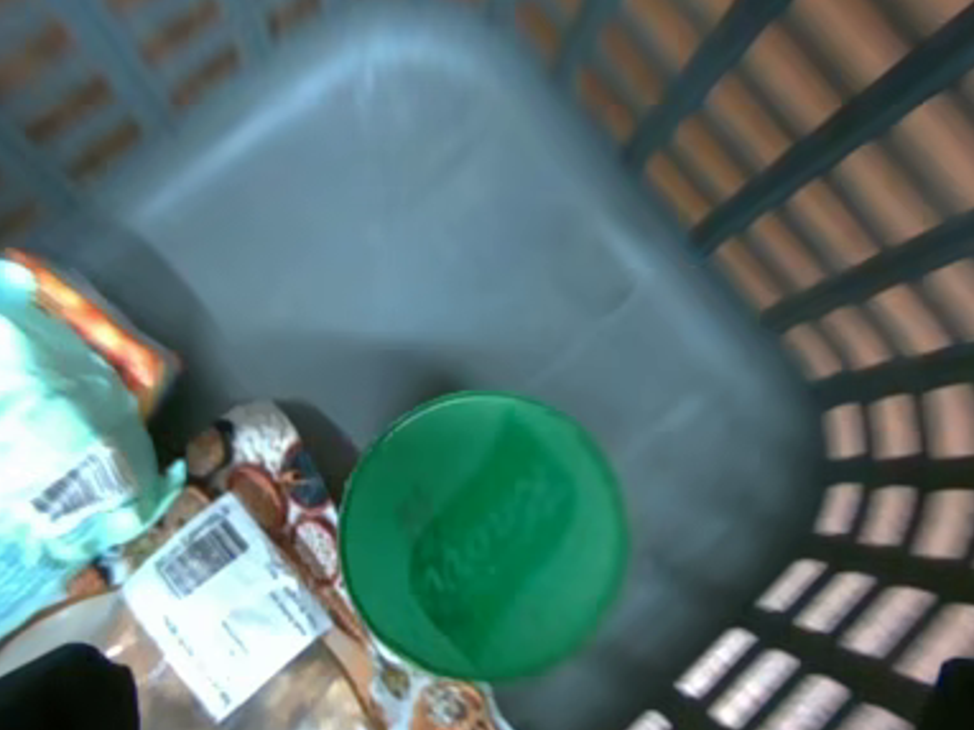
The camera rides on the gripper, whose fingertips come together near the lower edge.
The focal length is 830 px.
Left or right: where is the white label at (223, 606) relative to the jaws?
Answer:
left
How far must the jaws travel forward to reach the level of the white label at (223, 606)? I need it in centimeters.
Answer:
10.6 centimeters
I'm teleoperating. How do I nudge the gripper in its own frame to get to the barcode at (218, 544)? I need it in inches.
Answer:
3.3 inches left, 2.5 inches down and 4.6 inches forward
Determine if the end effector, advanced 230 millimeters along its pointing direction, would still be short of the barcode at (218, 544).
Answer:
no
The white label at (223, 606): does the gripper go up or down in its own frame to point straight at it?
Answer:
down
